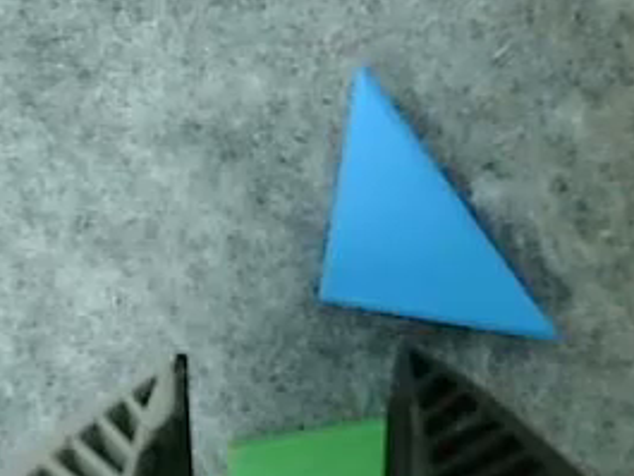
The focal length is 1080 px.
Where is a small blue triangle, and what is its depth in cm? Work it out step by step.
Location: (410, 252)
Opposite edges: (323, 300), (461, 201)
Size in pixels = sqrt((461 - 323)^2 + (300 - 201)^2) = 170 px
Actual size ≈ 2.5 cm
Distance from the camera = focal length * actual size / size in pixels = 1080 * 2.5 / 170 = 15.9 cm
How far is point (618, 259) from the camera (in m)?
0.164
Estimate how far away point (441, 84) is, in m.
0.167
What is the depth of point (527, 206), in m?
0.165
